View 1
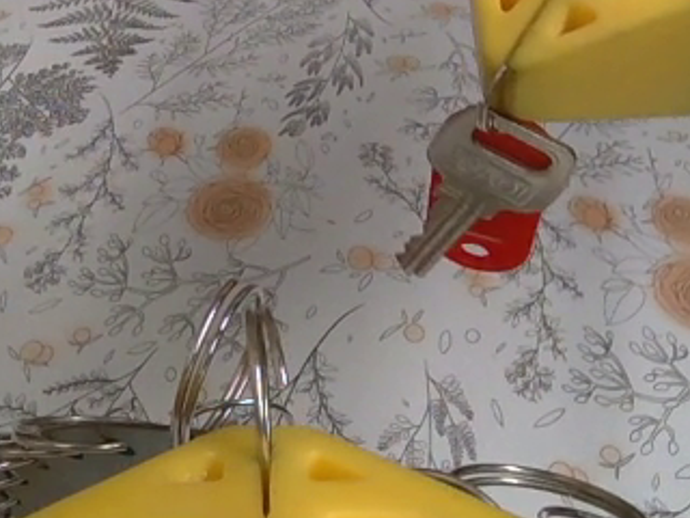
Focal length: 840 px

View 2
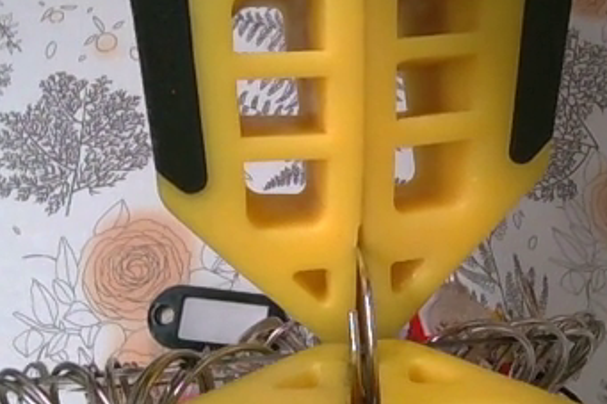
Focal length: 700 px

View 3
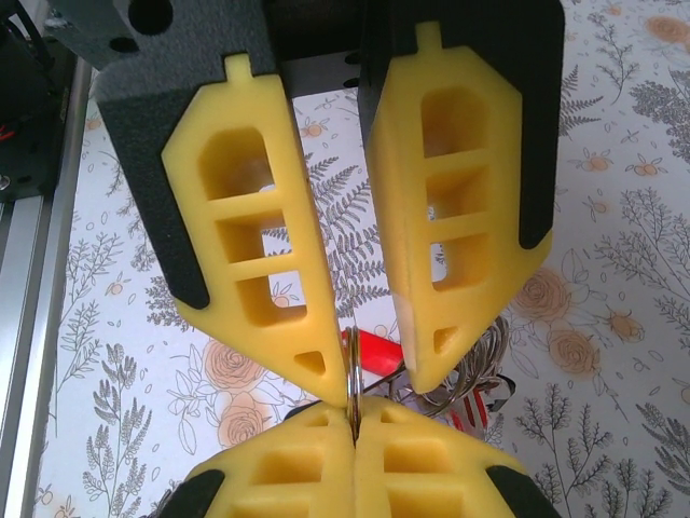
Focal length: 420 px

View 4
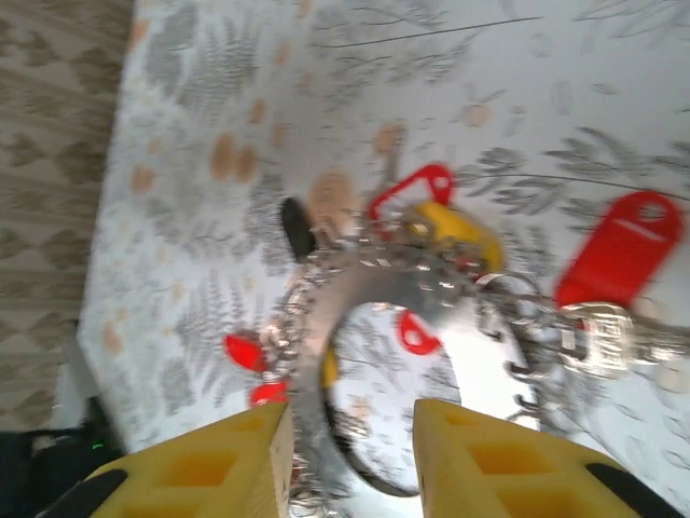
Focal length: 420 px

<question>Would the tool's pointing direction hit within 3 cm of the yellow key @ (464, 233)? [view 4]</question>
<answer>no</answer>
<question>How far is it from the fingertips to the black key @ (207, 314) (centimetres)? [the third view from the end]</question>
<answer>approx. 16.7 cm</answer>
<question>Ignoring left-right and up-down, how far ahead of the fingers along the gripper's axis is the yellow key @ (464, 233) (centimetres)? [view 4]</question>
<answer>approx. 9.4 cm</answer>
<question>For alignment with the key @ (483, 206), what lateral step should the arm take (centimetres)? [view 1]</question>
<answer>right: 4.2 cm</answer>
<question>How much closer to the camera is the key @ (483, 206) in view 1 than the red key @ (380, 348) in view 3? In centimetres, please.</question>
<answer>8.8 cm</answer>
